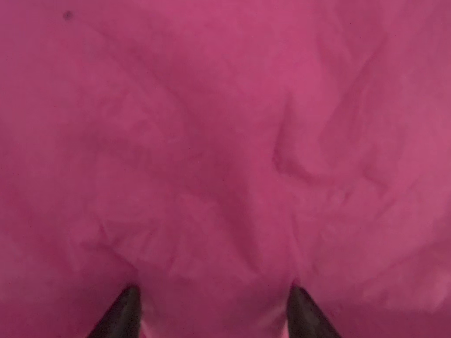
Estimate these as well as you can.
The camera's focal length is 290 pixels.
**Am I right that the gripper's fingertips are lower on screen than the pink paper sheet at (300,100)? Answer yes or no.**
yes

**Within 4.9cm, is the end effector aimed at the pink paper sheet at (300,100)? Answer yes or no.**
no

